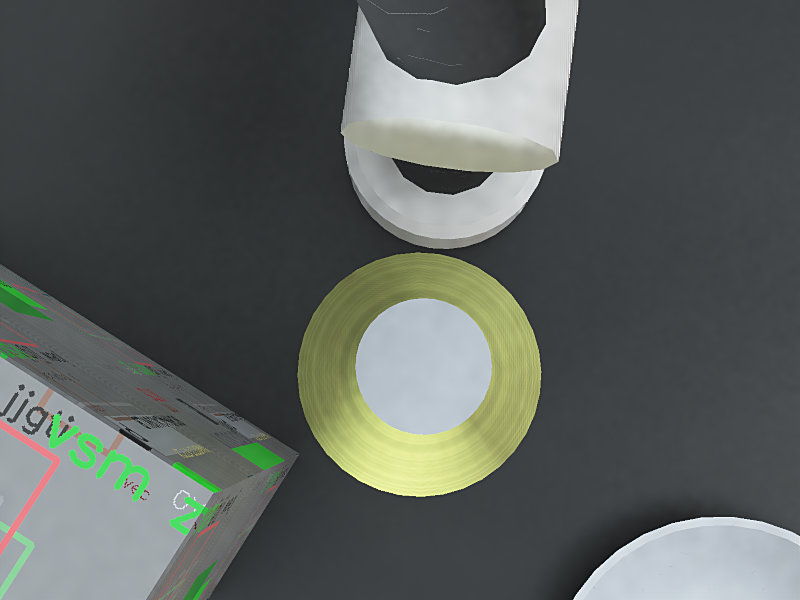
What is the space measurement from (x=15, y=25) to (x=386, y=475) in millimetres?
263

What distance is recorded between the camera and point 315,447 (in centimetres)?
46.3

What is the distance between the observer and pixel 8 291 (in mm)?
388

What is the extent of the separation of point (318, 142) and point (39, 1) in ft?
0.400

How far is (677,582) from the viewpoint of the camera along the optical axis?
45.3 centimetres

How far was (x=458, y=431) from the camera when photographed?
298mm

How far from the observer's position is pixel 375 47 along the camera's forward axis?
30.0 cm

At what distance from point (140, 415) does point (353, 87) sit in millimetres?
96

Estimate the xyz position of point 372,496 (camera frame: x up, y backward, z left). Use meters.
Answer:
(-0.074, -0.461, 0.010)

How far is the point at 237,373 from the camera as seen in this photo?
0.465 meters

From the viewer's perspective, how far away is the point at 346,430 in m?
0.311

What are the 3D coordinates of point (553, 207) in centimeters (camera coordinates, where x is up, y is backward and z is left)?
(3.5, -47.1, -5.9)

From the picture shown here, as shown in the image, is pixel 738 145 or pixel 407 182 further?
pixel 738 145

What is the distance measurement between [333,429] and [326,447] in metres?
0.011

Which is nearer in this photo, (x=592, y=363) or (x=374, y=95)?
(x=374, y=95)

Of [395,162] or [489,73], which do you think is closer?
[489,73]

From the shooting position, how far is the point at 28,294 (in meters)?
0.419

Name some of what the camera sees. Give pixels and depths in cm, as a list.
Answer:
- bottle (419,374): 27.0 cm
